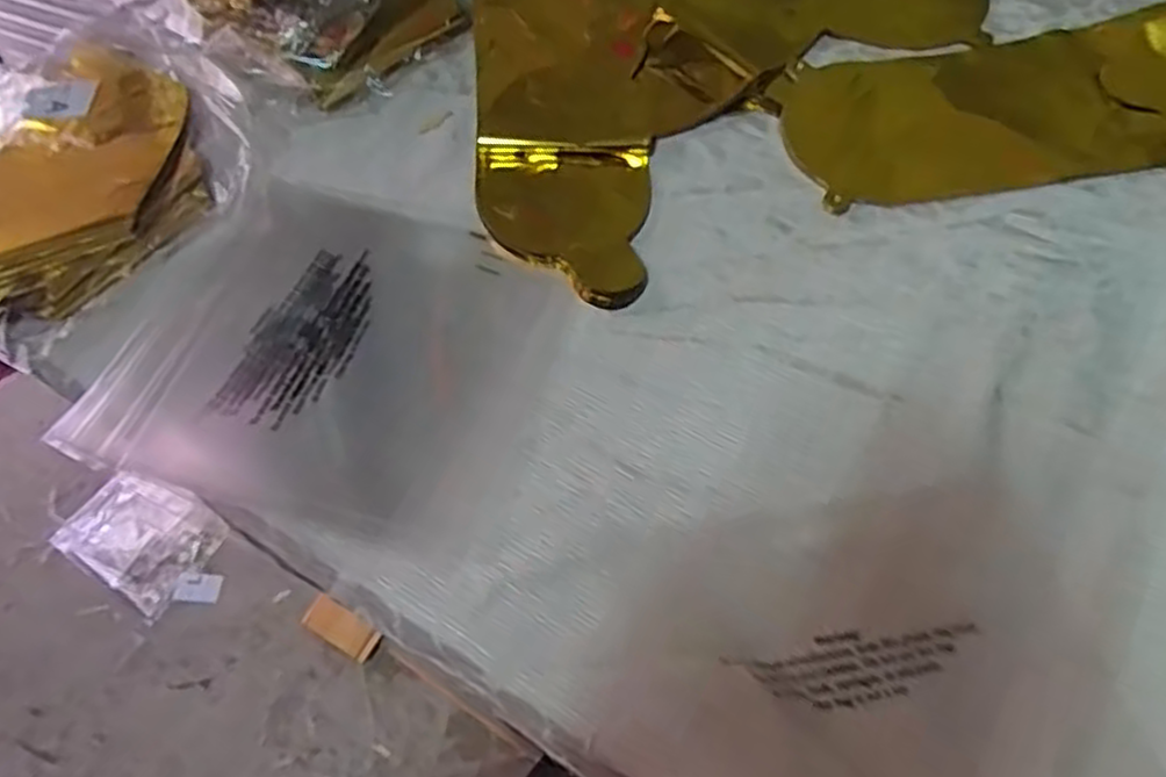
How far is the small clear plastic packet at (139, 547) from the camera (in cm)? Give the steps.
Opposite edges: (98, 490), (201, 571)
Real size: about 19.5 cm
Apparent size = sqrt((201 - 98)^2 + (571 - 490)^2) = 131 px
Focal length: about 830 px
Distance = focal length * real size / apparent size = 830 * 19.5 / 131 = 123.5 cm
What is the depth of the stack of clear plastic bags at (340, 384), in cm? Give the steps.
Opposite edges: (134, 282), (529, 409)
Real size: about 22.5 cm
Apparent size = sqrt((529 - 134)^2 + (409 - 282)^2) = 415 px
Distance = focal length * real size / apparent size = 830 * 22.5 / 415 = 45.0 cm
